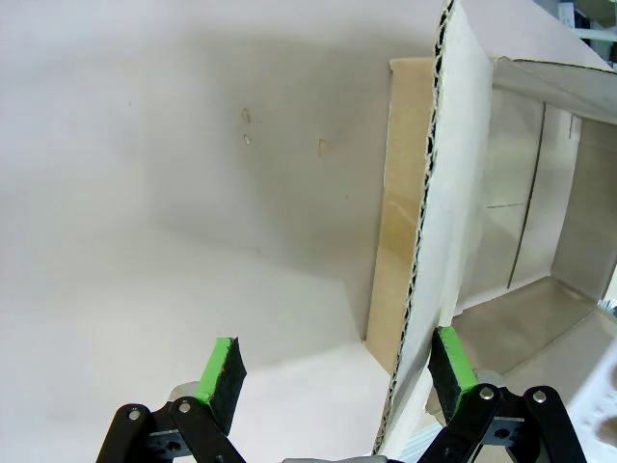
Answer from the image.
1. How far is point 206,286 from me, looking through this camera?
23.7 centimeters
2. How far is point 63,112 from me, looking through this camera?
15.4 centimeters
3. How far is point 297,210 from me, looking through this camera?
24.5 centimeters
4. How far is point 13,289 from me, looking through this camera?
17.3 centimeters
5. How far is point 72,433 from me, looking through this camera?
22.9 centimeters
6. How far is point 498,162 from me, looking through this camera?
31.3 centimeters
